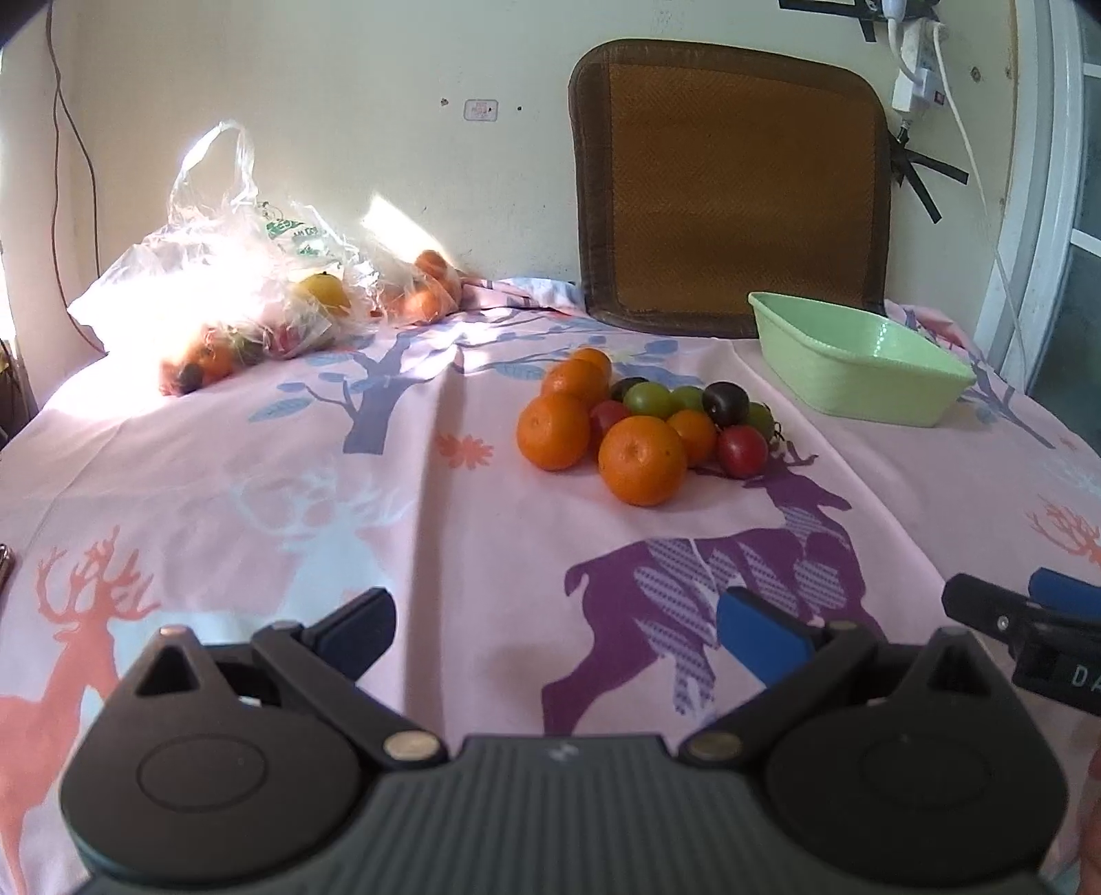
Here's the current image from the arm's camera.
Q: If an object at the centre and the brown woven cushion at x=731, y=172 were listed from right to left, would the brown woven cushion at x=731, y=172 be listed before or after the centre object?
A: before
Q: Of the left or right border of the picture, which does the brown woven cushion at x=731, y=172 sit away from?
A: left
